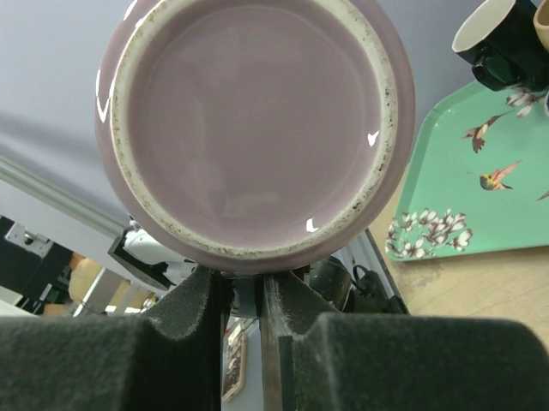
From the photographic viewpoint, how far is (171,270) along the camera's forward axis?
535 millimetres

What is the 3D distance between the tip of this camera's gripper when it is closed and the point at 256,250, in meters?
0.050

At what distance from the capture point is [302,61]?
9.8cm

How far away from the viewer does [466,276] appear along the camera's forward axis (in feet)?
1.438

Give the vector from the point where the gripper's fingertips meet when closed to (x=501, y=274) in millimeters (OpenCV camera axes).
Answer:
(248, 54, 252)

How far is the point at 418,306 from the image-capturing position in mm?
477

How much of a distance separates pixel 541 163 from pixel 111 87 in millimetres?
473

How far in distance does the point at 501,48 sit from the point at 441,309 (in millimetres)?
308

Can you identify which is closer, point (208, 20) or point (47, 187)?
point (208, 20)

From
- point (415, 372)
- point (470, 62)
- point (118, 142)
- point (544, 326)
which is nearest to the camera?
point (415, 372)

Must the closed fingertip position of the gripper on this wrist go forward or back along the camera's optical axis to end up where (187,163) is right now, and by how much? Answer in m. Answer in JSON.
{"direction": "back", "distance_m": 0.048}

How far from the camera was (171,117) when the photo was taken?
9.9 centimetres

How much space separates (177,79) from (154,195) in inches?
1.23

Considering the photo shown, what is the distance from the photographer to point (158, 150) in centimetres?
9.9

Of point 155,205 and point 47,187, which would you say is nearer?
point 155,205

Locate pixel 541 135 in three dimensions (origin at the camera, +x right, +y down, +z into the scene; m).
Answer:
(0.305, -0.080, 0.448)

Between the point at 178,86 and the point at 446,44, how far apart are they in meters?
0.639

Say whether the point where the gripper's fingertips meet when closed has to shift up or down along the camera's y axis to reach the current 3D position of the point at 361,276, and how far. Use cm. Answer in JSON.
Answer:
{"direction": "down", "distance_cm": 9.7}

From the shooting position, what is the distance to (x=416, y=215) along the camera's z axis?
0.572 meters

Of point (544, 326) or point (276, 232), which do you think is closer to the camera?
point (276, 232)

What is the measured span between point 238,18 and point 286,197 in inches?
1.90

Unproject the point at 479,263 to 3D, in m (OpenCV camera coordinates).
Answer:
(0.230, 0.065, 0.434)

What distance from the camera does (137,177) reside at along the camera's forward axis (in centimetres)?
9.5

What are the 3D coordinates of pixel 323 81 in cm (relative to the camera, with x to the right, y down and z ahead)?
(1.3, -3.3, 9.9)

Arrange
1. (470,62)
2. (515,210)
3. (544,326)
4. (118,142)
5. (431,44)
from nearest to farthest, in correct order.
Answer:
(118,142) → (544,326) → (515,210) → (470,62) → (431,44)

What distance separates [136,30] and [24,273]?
120.3 cm

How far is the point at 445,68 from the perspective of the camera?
632 mm
